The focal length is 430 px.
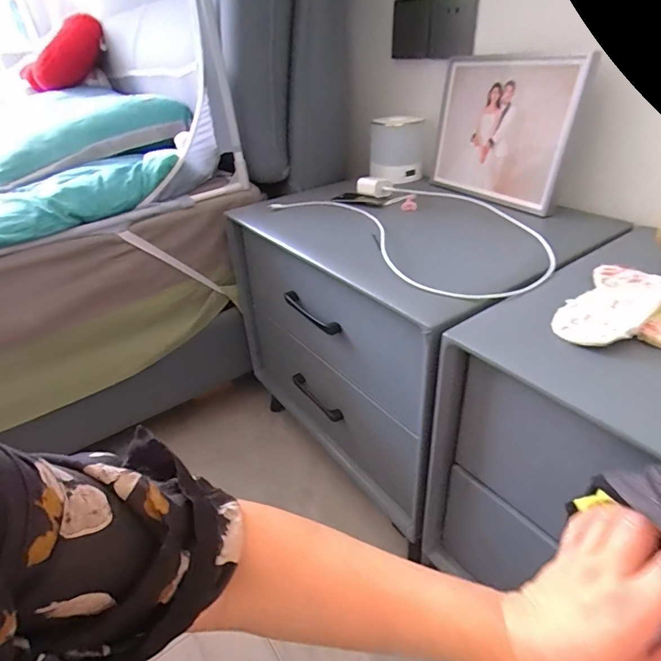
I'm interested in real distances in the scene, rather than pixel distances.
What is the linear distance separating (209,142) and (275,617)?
747mm

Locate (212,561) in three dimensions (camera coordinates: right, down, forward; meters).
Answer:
(-0.076, 0.148, 0.278)

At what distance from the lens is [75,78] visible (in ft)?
4.856

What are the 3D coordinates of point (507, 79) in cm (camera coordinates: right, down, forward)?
(26.1, -37.1, 63.9)

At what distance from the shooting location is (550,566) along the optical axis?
12.07 inches

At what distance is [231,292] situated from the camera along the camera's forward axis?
0.893 m

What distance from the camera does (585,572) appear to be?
11.00 inches

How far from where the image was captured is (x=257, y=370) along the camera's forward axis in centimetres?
93.5

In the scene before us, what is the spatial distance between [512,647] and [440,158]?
2.373 feet

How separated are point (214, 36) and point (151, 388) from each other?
0.642m

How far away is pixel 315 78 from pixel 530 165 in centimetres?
40.1

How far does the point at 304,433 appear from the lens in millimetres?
1023

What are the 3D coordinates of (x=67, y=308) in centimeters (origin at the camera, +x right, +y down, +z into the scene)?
(-43.1, -3.6, 71.0)

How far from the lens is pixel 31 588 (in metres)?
0.205

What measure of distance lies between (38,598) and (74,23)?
5.469 feet

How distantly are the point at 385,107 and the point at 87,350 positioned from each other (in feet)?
2.364

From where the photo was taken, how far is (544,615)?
277mm

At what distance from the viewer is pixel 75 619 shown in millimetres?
231

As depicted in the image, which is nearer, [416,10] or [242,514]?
[242,514]

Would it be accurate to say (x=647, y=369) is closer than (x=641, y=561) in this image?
No

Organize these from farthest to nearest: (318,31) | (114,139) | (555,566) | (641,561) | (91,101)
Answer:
(91,101) > (114,139) > (318,31) > (555,566) > (641,561)

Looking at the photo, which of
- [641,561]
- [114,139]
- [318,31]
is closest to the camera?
[641,561]

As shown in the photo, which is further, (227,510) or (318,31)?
(318,31)
